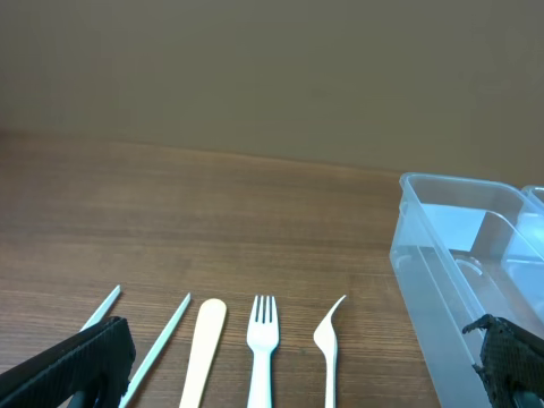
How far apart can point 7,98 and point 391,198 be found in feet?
2.003

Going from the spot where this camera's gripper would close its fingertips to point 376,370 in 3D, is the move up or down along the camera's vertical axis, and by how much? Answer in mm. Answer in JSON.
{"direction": "down", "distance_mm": 98}

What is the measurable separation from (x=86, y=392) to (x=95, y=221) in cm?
37.8

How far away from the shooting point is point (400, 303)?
1.147 ft

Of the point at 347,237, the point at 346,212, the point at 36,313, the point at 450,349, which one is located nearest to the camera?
the point at 450,349

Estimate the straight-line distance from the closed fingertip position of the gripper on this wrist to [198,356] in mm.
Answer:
215

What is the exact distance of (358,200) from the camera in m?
0.524

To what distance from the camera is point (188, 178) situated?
0.538m

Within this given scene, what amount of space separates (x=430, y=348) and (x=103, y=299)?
278 mm

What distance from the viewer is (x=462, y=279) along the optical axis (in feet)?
0.717

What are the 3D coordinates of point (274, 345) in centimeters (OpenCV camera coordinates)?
(0.3, 11.3, 29.6)

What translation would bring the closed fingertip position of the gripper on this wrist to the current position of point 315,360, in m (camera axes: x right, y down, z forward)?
(0.026, 0.090, 0.192)

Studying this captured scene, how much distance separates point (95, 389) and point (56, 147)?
0.591 m

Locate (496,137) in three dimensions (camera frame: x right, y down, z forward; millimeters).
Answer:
(377, -111, 580)

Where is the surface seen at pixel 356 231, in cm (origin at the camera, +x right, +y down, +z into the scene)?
(10.6, 3.5, 45.2)

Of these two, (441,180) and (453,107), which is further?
(453,107)

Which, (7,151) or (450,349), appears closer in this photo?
(450,349)

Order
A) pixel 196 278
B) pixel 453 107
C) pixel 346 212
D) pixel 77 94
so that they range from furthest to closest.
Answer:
pixel 77 94 > pixel 453 107 > pixel 346 212 > pixel 196 278

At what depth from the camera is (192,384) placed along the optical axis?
263 millimetres

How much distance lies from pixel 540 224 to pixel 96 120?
2.069 ft

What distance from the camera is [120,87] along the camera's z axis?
587 mm

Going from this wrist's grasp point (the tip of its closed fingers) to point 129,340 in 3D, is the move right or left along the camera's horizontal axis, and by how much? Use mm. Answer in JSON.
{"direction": "left", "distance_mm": 46}

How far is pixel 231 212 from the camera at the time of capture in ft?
1.538

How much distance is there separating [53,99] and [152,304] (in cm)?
43.8

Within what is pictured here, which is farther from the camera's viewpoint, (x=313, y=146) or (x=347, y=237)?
(x=313, y=146)

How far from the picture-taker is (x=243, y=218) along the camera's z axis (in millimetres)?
461

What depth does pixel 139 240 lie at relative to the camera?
406mm
